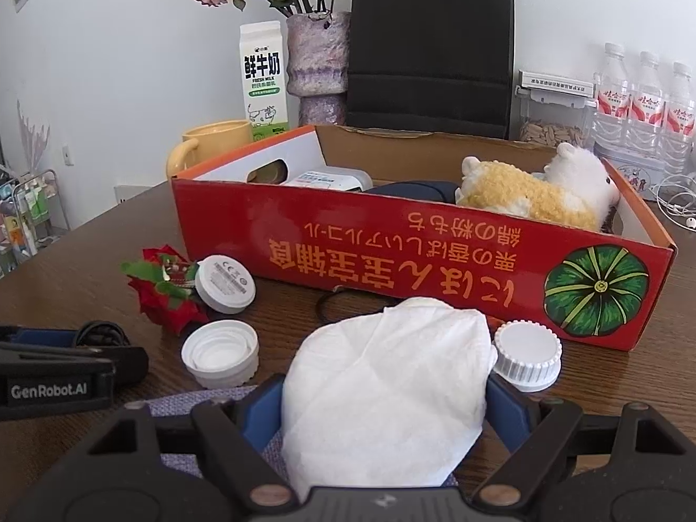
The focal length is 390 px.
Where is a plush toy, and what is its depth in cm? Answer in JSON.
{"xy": [539, 193], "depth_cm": 23.1}
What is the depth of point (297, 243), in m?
0.23
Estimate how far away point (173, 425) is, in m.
0.08
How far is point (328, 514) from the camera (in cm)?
5.1
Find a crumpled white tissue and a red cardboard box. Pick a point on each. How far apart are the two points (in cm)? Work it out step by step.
Crumpled white tissue: at (387, 372), depth ≈ 12.4 cm
Red cardboard box: at (387, 246), depth ≈ 21.7 cm
Gap in the image plane ≈ 5.0 cm
Depth gap = 21.7 - 12.4 = 9.3 cm
Distance = √(gap in the image plane² + depth gap²) = √(5.0² + 9.3²) = 10.6 cm
